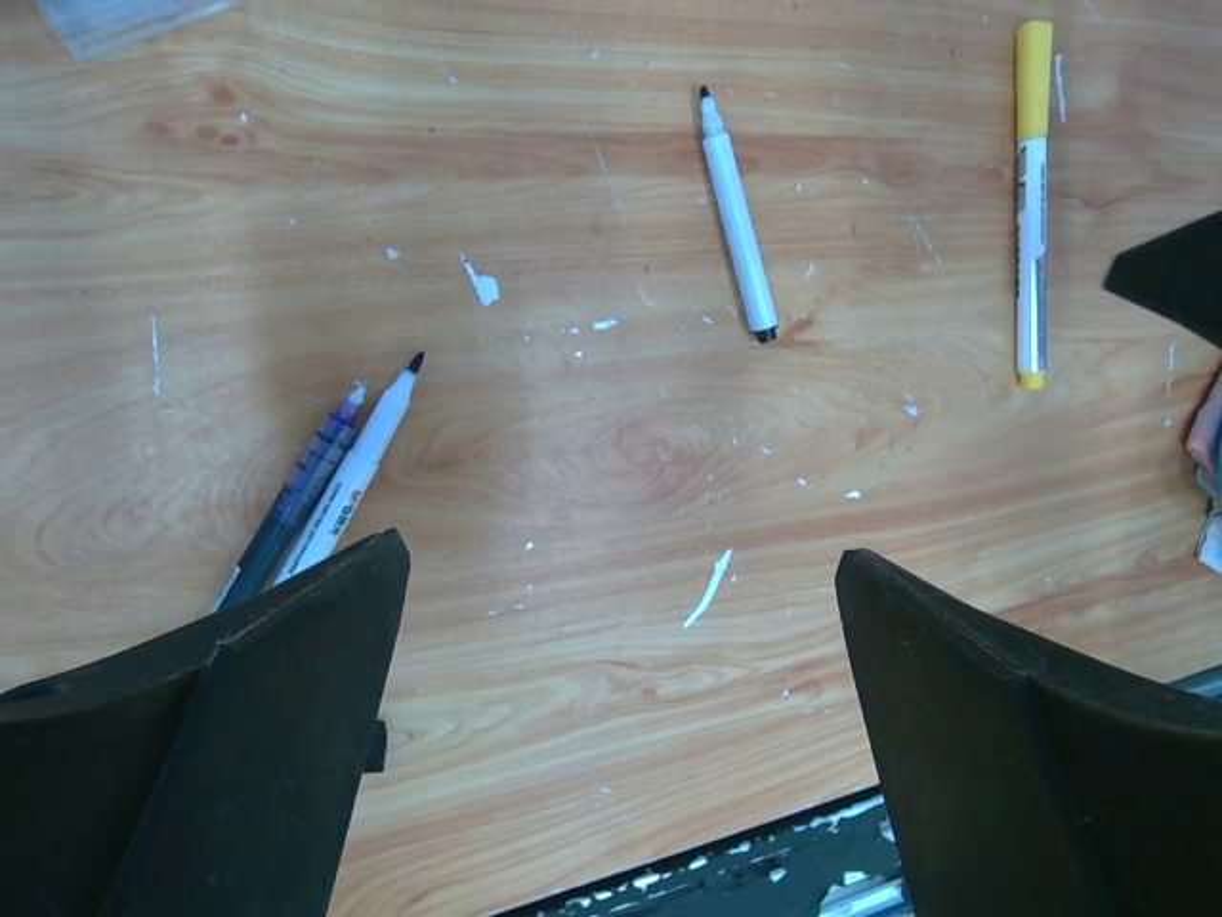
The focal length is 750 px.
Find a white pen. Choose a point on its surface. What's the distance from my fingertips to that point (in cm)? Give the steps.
Where the fingertips would meet: pixel (619, 558), depth ~ 14.9 cm
White pen: pixel (718, 151), depth ~ 24.5 cm
Ahead = object depth - fingertip depth = 24.5 - 14.9 = 9.6 cm
Right of the fingertips ~ 3.2 cm
Down from the fingertips ~ -12.2 cm
Straight-line distance = sqrt(ahead**2 + right**2 + down**2) = sqrt(9.6**2 + 3.2**2 + (-12.2)**2) = 15.9 cm
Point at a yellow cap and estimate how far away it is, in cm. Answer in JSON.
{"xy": [1033, 48], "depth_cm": 28.2}
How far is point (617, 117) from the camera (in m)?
0.238
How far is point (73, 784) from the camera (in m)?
0.062
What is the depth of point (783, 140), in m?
0.261
